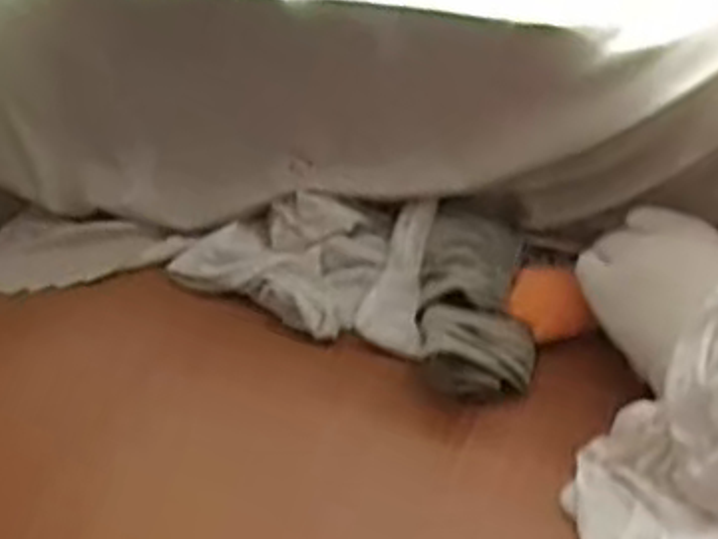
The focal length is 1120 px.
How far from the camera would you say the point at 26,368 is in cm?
135.2

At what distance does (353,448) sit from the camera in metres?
1.230

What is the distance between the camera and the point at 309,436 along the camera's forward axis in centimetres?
125.1

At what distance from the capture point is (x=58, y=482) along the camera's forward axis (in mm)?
1224

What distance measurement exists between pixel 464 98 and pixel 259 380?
41.7 cm

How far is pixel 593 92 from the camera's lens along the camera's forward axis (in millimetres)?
1274

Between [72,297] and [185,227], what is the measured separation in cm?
17.9

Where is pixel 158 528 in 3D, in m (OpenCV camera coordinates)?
(-0.205, 0.264, 1.166)

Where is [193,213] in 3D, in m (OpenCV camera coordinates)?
(-0.229, -0.078, 1.574)

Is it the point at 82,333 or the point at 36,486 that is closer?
the point at 36,486

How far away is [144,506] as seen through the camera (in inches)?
46.80

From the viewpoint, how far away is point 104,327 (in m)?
1.404

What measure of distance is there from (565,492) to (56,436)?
0.565 metres

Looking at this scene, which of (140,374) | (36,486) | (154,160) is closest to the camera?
(36,486)

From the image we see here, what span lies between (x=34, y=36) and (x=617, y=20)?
77.7cm

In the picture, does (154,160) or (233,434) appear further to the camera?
(154,160)

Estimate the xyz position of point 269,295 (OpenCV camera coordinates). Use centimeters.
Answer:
(-11.1, 3.2, 140.2)

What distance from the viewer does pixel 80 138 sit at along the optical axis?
1.572m

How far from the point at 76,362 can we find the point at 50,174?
0.354m

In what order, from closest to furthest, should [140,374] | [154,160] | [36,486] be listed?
[36,486]
[140,374]
[154,160]

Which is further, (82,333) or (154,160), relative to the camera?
(154,160)

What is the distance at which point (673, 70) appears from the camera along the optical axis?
1227mm

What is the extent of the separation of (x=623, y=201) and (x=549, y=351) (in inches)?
7.74
